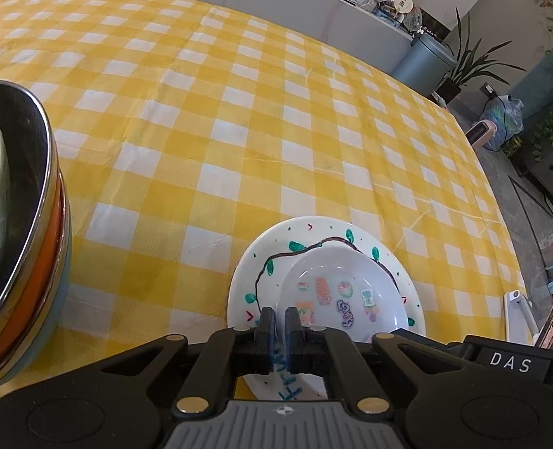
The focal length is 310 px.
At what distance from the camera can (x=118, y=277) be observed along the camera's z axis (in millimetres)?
157

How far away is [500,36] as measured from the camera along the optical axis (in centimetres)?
136.0

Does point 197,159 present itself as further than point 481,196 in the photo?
No

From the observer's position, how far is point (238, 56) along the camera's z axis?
324 mm

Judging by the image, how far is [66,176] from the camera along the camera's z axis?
0.563ft

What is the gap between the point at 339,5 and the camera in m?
1.254

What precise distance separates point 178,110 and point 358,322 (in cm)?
21.7

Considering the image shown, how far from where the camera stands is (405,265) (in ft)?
0.830

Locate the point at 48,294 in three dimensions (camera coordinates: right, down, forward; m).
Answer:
(-0.078, 0.023, 0.082)

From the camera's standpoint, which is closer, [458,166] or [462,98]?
[458,166]

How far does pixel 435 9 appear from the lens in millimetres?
1351

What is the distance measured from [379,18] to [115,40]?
1563 mm

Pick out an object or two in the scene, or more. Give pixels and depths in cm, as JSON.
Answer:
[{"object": "checked cloth", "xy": [240, 131], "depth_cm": 25.6}, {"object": "small plate", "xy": [344, 292], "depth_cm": 19.0}, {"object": "vine plate", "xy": [282, 247], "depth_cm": 18.9}]

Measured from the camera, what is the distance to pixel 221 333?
0.099m

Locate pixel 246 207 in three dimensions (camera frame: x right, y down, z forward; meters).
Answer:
(-0.021, -0.012, 0.217)

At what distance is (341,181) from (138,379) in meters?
0.243

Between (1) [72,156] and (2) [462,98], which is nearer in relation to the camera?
(1) [72,156]

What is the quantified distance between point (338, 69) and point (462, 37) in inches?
69.58
